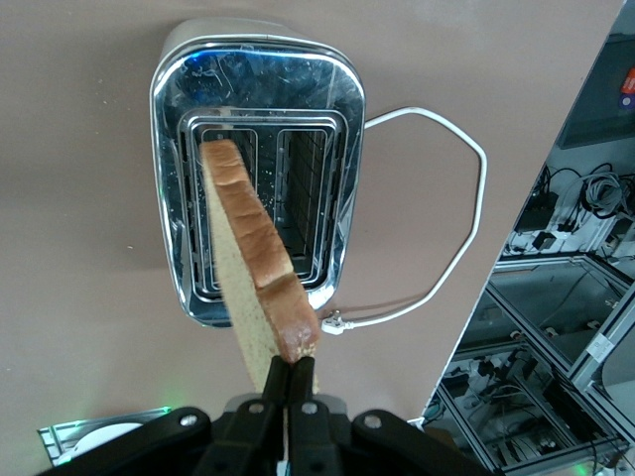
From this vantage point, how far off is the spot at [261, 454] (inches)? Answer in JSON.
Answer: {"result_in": 3.9}
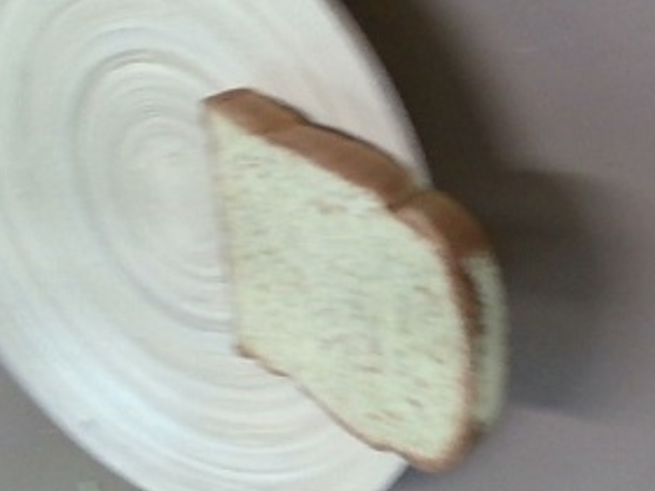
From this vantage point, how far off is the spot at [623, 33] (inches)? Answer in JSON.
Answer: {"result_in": 10.5}
